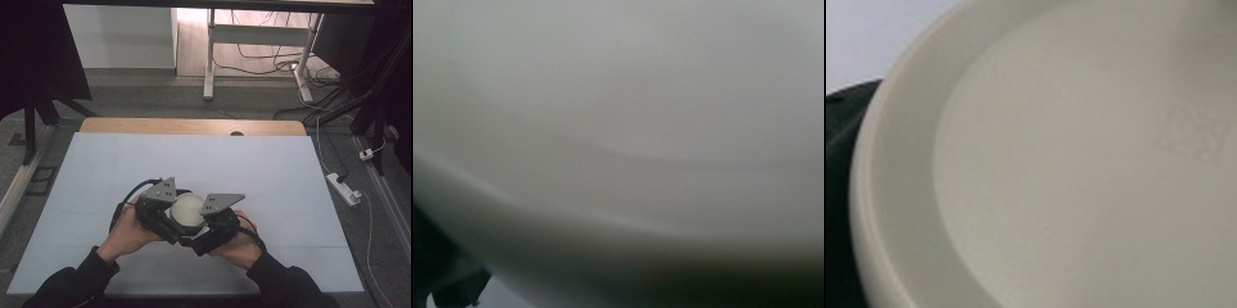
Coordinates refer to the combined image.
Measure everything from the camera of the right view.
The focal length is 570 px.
depth of the flat lid at column 1193, row 204
In mm, please. Roughly is fine. Answer in JSON. Answer: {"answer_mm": 69}
Please determine how far apart the spot at pixel column 1164, row 293 and the flat lid at column 1193, row 204 are. In mm, please. Roughly is fine. Answer in JSON. Answer: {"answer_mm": 13}
does the spot at pixel column 1183, row 201 sit closer to the lens than the spot at pixel column 1033, row 14 does
Answer in JSON. Answer: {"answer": true}
Estimate the distance between the camera and the spot at pixel column 1054, row 254. In mm, please. Roughly is fine. Answer in JSON. Answer: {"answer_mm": 67}
Estimate the camera's range to the spot at pixel column 1217, row 256. In mm, please. Roughly is fine. Answer in JSON. Answer: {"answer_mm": 65}
Report the depth value at the spot at pixel column 1169, row 217. In mm, please. Roughly is fine. Answer in JSON. Answer: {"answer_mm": 69}
